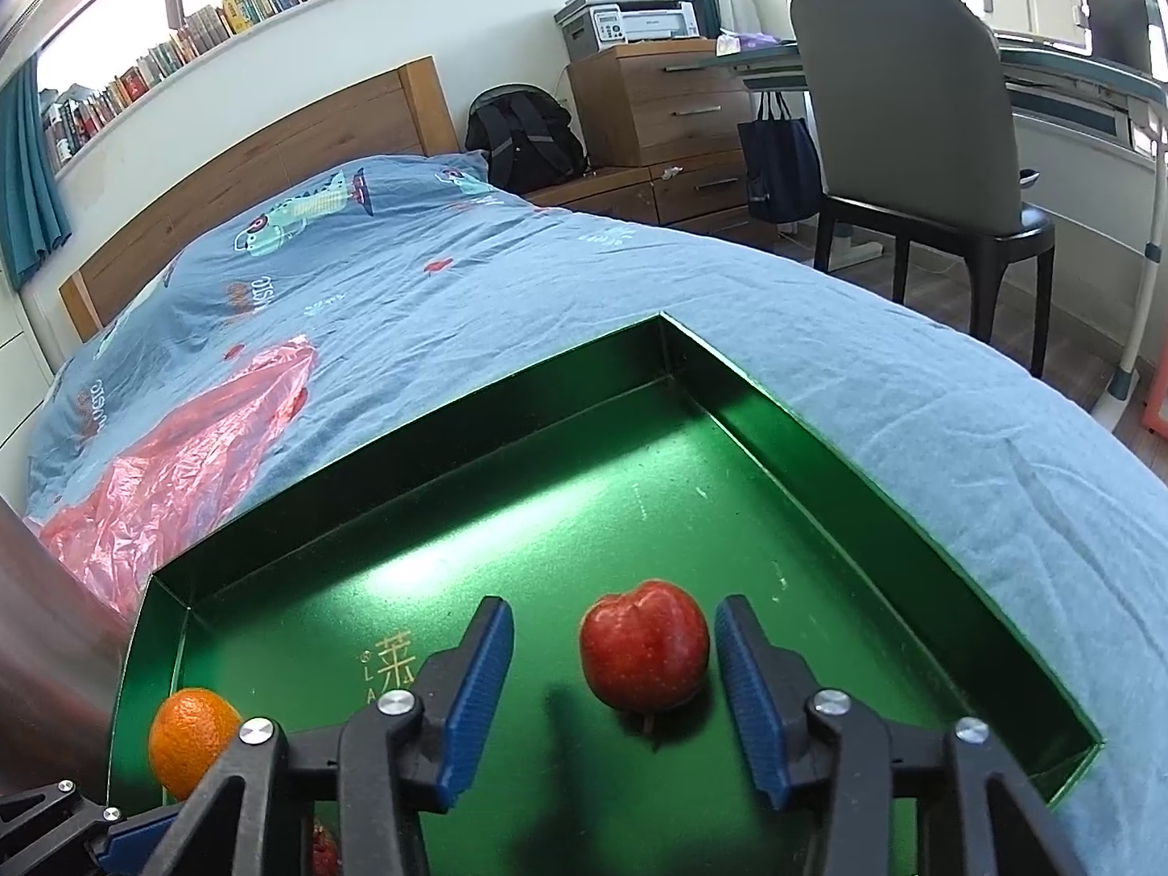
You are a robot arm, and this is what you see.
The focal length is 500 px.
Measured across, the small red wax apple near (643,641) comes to 3 centimetres.
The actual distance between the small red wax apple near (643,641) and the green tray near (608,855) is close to 6 centimetres.
